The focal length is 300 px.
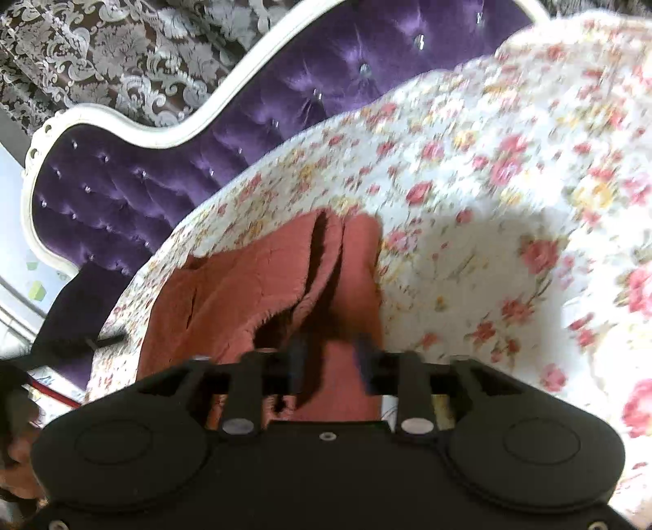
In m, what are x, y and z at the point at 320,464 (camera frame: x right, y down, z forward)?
(-0.002, 0.036, 0.047)

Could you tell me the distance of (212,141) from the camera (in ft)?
1.806

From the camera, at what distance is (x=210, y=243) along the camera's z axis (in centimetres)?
44.6

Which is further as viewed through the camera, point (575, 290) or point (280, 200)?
point (280, 200)

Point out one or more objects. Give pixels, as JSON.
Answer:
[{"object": "pants", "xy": [253, 285]}]

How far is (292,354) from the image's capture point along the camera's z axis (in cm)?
9.6

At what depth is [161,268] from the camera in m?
0.573

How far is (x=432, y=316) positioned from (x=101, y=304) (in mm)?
842

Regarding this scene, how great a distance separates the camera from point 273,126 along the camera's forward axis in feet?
1.614

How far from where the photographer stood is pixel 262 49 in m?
0.415

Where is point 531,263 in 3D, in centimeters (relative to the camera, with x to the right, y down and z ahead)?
(11.1, -0.2, 14.1)

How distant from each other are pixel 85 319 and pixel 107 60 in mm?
656

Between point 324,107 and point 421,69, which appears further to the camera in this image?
point 324,107

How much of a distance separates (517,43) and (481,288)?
395 mm

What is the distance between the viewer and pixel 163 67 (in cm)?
50.9

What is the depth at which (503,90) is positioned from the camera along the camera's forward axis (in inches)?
9.39

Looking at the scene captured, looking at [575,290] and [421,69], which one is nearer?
[575,290]

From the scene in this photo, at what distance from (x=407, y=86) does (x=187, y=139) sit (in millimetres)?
466
